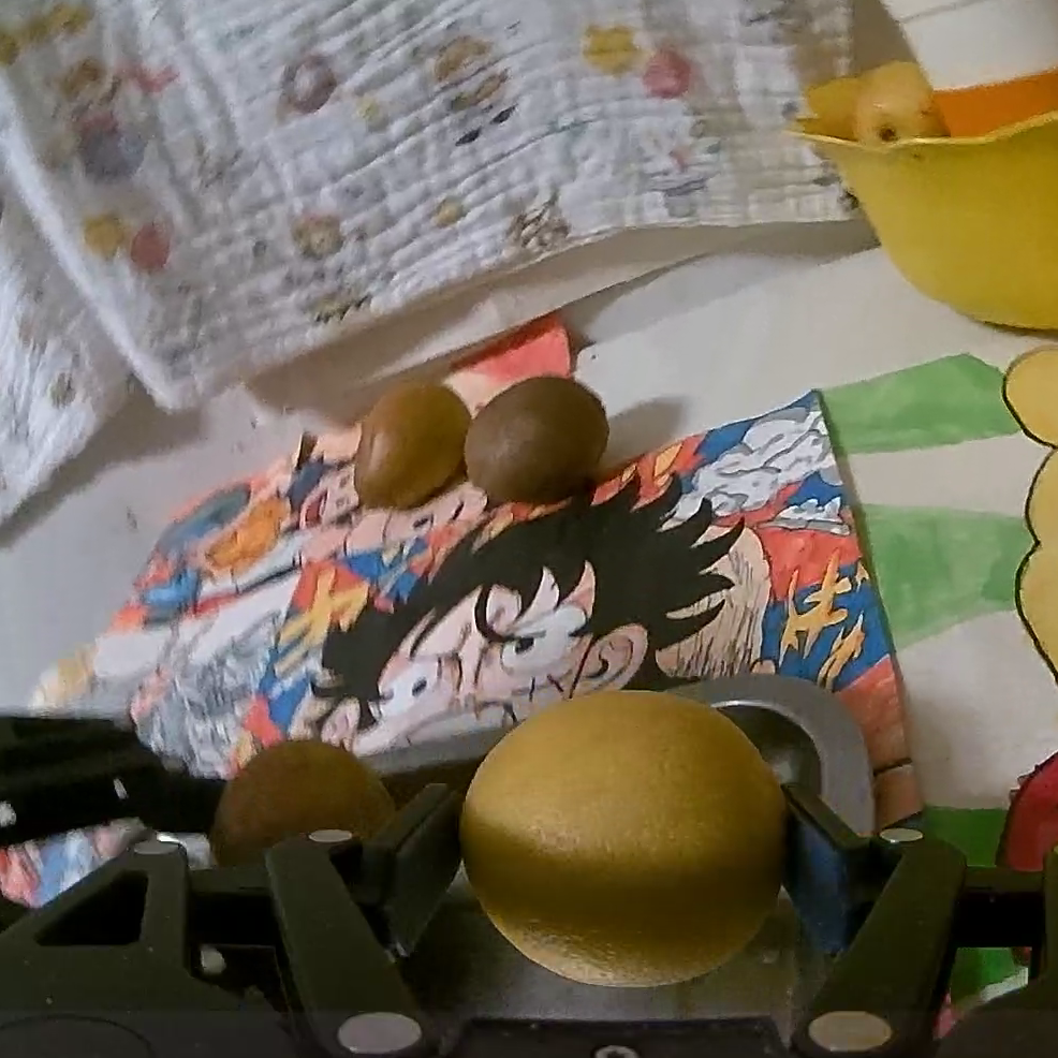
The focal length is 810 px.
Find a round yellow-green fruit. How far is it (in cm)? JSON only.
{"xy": [621, 831], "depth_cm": 11.2}
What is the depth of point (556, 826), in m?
0.113
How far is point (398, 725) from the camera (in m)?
0.276
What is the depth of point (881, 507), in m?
0.246
